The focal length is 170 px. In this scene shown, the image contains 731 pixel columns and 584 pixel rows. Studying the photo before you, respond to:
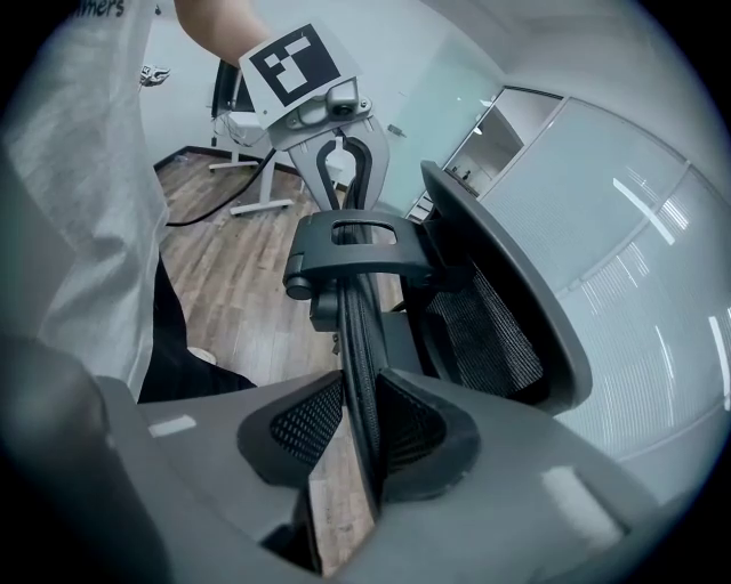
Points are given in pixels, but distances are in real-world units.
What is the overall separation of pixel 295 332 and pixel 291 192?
169.8cm

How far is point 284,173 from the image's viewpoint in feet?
6.512

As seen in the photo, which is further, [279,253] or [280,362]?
[279,253]

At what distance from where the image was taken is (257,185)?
1.627m

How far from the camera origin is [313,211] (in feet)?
5.924

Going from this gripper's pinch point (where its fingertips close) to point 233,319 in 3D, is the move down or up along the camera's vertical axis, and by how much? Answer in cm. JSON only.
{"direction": "down", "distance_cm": 13.4}

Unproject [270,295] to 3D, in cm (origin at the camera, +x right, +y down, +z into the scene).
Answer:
(-65.3, 4.5, 109.1)

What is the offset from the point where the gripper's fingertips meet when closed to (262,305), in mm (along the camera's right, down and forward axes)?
(-673, 50, 926)

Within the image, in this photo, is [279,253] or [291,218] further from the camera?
[291,218]

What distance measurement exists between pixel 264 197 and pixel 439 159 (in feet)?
7.609

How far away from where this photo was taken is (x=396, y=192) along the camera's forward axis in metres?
2.448

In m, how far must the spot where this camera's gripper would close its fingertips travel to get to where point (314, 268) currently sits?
0.077

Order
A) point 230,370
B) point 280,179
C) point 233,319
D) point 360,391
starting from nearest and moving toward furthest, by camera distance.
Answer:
point 360,391 < point 230,370 < point 233,319 < point 280,179

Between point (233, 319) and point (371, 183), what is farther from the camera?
point (233, 319)

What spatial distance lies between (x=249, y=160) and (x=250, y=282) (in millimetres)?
1954

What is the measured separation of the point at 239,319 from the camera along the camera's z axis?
2.995 feet

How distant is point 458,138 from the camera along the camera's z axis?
1.746m

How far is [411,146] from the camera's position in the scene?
186.7cm

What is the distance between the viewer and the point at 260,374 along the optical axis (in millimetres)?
819

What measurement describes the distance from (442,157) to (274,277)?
2648 millimetres

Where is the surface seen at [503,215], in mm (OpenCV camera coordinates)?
(1293, -703, 1306)

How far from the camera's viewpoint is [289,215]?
5.234 ft

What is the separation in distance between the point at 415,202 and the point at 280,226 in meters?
2.162

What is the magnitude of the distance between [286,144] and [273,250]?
1.349 m

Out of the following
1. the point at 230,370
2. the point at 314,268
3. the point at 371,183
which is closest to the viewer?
the point at 314,268

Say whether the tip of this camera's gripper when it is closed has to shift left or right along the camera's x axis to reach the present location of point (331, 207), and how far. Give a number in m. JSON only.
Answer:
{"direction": "left", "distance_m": 0.031}

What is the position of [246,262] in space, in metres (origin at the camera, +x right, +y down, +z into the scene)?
(-0.882, -0.195, 1.119)
